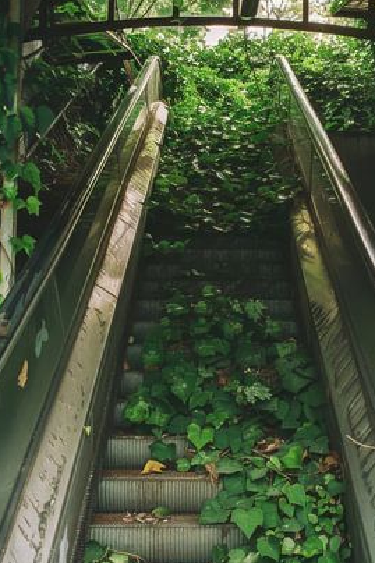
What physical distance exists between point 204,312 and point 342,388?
1433 mm

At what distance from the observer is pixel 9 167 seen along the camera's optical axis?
3984mm

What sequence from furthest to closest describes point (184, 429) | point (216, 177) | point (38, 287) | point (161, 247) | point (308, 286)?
point (216, 177) → point (161, 247) → point (308, 286) → point (184, 429) → point (38, 287)

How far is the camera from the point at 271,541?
129 inches

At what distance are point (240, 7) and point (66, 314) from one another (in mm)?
3018

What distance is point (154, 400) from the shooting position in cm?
426

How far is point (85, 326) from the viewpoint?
14.1 ft

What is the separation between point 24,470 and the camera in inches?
121

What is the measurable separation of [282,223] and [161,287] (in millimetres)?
1348

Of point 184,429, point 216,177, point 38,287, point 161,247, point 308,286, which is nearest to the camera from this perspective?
point 38,287

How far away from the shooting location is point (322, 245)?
510 cm

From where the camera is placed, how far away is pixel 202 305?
16.6 feet

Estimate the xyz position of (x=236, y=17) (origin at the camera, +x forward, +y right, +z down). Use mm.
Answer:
(5733, 359, -1937)

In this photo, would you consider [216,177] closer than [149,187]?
No

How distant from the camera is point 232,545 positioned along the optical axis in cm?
348

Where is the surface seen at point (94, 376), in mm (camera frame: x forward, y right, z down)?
(3973, -475, 487)

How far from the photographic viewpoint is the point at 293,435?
4010 millimetres

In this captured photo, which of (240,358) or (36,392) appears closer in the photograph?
(36,392)

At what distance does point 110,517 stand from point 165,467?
394 mm

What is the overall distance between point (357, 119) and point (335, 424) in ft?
19.1

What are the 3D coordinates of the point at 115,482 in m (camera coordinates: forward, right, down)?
(3.78, -0.35, 0.98)

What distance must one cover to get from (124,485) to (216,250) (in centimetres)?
280

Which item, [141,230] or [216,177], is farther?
[216,177]
